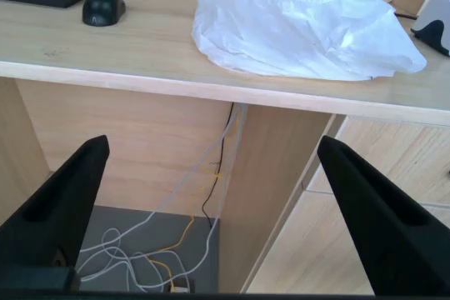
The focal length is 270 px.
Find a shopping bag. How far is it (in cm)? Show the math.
Position in the image: (305, 37)
Endpoints: (194, 40), (411, 40)
Size in pixels = 411 - 194 = 217 px
Real size ≈ 22.3 cm
Depth = focal length * real size / size in pixels = 270 * 22.3 / 217 = 27.7 cm
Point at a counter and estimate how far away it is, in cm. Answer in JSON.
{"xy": [96, 75], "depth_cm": 27.2}
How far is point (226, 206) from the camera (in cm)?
106.9
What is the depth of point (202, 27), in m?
0.358
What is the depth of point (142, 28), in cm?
39.3
